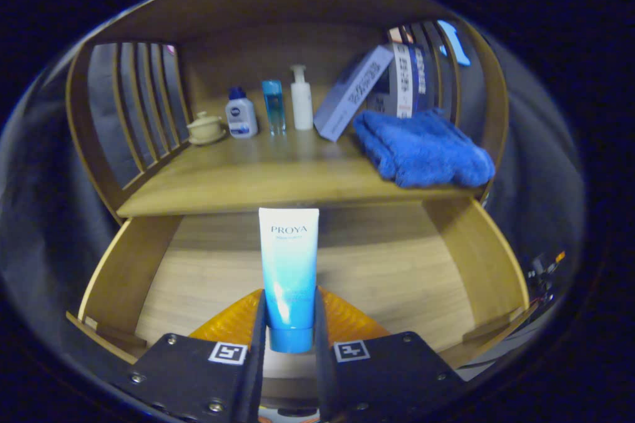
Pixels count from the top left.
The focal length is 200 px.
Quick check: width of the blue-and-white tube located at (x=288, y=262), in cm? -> About 3.3 cm, judging by the image.
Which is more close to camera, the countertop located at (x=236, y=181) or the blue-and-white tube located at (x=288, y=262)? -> That would be the blue-and-white tube.
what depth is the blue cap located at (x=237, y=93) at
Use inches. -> 13.1 in, roughly.
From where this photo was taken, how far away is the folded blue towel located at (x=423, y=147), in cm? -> It's about 18.0 cm away.
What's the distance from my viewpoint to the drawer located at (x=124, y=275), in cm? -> The drawer located at (x=124, y=275) sits about 20.6 cm away.
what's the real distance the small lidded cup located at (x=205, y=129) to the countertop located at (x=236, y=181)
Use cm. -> Roughly 23.2 cm.
